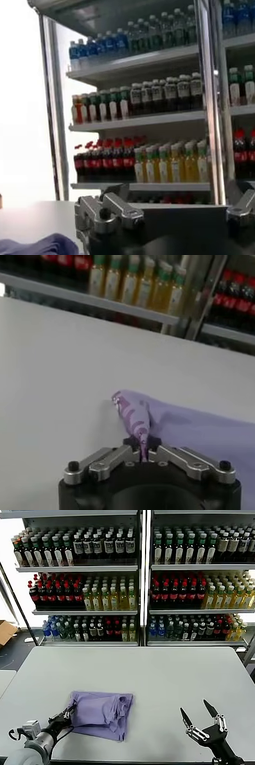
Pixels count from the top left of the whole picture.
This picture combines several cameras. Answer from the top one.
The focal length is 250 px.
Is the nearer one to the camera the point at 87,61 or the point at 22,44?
the point at 87,61

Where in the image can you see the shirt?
(35,250)

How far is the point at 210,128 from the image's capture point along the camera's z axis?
3.443 ft

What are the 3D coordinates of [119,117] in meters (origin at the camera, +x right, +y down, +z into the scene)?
(-0.039, -0.058, 1.480)

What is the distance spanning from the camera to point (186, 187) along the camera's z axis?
1.208m

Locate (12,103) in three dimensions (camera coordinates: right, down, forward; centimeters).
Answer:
(-117.3, -24.7, 280.4)

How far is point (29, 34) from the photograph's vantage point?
8.614 ft

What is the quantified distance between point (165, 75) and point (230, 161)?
708 mm

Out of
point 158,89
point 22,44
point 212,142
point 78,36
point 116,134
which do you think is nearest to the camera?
point 212,142

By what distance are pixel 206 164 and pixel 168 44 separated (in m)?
0.686

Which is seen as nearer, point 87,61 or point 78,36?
point 87,61

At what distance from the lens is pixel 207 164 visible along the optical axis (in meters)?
1.164

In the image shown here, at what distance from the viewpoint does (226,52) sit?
1.152 metres

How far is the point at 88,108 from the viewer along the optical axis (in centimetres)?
157.8

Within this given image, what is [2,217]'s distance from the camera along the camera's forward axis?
0.849m

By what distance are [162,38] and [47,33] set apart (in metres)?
0.701

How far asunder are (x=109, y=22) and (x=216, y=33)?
88.0 centimetres

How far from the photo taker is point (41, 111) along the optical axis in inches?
101.30
